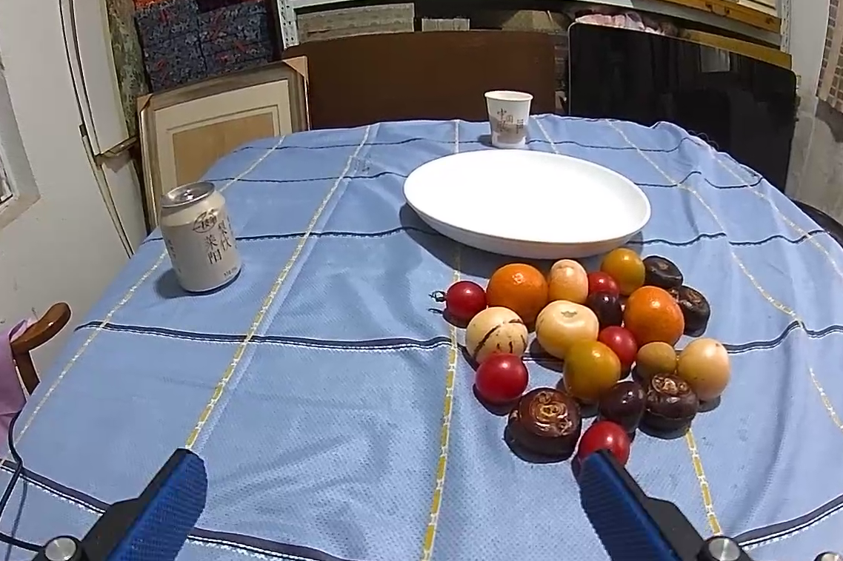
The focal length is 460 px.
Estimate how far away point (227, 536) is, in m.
0.209
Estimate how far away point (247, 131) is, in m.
1.375
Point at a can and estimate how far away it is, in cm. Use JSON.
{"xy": [195, 221], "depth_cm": 35.5}
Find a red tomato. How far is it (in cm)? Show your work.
Location: (503, 375)
Edges: (475, 378), (527, 378)
Apparent size = 527 − 475 = 52 px
Physical size ≈ 3.1 cm
Depth = focal length × physical size ÷ apparent size = 460 × 3.1 ÷ 52 = 27.4 cm
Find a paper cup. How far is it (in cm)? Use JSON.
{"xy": [507, 104], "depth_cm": 59.9}
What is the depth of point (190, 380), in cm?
30.8
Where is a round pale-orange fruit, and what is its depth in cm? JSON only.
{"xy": [651, 311], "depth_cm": 27.3}
